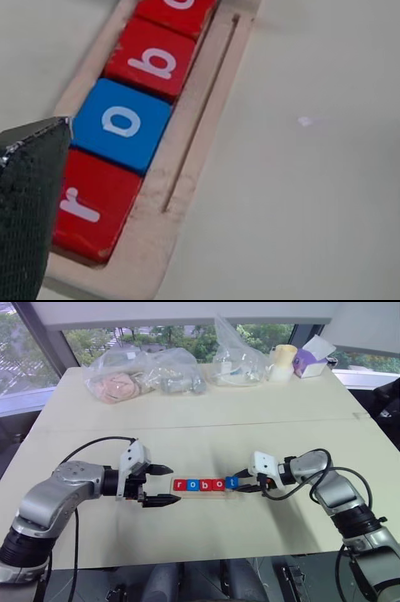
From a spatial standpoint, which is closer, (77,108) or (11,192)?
(11,192)

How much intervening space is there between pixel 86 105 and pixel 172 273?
0.069m

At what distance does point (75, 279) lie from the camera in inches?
6.29

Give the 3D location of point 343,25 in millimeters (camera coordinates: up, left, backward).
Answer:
(63, -73, -244)

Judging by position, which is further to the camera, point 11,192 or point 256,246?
point 256,246

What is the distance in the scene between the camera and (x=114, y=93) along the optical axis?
0.619 ft

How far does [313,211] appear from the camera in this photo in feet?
0.630

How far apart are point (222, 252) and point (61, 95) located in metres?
0.086

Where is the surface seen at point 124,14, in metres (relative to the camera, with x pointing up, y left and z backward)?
(0.061, 0.034, -0.213)

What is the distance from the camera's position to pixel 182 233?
0.582 ft

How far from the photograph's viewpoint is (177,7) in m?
0.217

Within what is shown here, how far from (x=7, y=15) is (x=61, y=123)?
5.13 inches

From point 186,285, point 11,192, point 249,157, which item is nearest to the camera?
point 11,192

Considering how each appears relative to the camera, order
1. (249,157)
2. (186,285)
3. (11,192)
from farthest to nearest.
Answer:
(249,157) → (186,285) → (11,192)

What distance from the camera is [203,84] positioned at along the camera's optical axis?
20.6 cm

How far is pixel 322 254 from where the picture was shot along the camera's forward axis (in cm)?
18.4

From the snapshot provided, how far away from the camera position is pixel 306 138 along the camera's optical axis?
207mm

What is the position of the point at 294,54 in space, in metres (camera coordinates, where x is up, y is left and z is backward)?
(0.045, -0.044, -0.228)

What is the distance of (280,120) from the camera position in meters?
0.209

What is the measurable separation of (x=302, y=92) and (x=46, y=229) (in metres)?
0.154

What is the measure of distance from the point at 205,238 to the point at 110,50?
8.6cm

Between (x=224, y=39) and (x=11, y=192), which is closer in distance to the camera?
(x=11, y=192)
